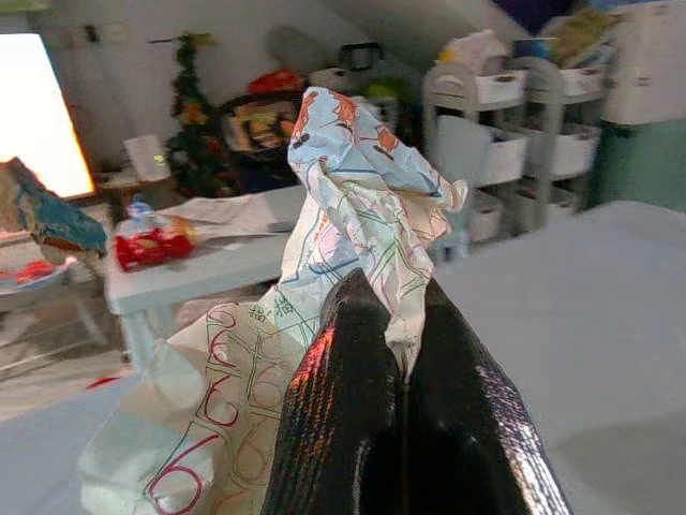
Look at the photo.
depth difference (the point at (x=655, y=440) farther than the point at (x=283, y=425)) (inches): 6.9
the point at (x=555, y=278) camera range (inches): 15.2
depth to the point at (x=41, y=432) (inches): 10.6
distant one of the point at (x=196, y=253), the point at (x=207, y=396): point at (x=196, y=253)
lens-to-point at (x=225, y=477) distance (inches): 2.8
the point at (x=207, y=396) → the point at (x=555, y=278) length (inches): 14.9
